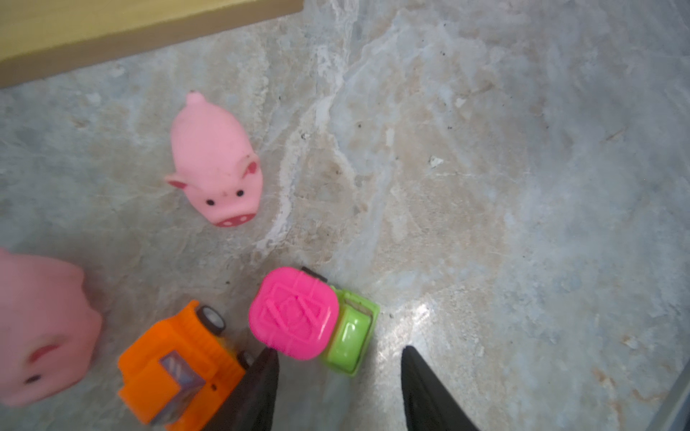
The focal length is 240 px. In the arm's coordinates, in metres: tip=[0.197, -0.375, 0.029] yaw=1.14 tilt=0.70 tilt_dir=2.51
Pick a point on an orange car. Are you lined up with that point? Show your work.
Orange car: pixel (175, 357)
Where the gripper would land if it went straight down: (337, 360)
Error right in the picture ≈ -0.054 m
Error up in the picture ≈ 0.006 m
Picture right, in the arm's axes = (cos(yaw), sin(yaw)) = (cos(1.14), sin(1.14)) = (0.418, 0.909)
Picture up, in the arm's axes = (-sin(yaw), cos(yaw)) = (-0.909, 0.418)
Move = error right · picture right + error up · picture up = -0.054 · (0.418, 0.909) + 0.006 · (-0.909, 0.418) = (-0.028, -0.047) m
New position = tip + move = (0.197, -0.375) + (-0.028, -0.047) = (0.169, -0.422) m
Length of the move = √((-0.028)² + (-0.047)²) = 0.055 m
Lined up (within 0.02 m)? 0.055 ≥ 0.02, so no
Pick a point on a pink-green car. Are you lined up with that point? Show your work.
Pink-green car: pixel (313, 318)
Where the gripper would land if it went straight down: (337, 360)
Error right in the picture ≈ -0.011 m
Error up in the picture ≈ 0.017 m
Picture right, in the arm's axes = (cos(yaw), sin(yaw)) = (cos(1.14), sin(1.14)) = (0.418, 0.909)
Picture up, in the arm's axes = (-sin(yaw), cos(yaw)) = (-0.909, 0.418)
Move = error right · picture right + error up · picture up = -0.011 · (0.418, 0.909) + 0.017 · (-0.909, 0.418) = (-0.020, -0.003) m
New position = tip + move = (0.197, -0.375) + (-0.020, -0.003) = (0.177, -0.378) m
Length of the move = √((-0.020)² + (-0.003)²) = 0.02022 m
Lined up (within 0.02 m)? 0.02022 ≥ 0.02, so no
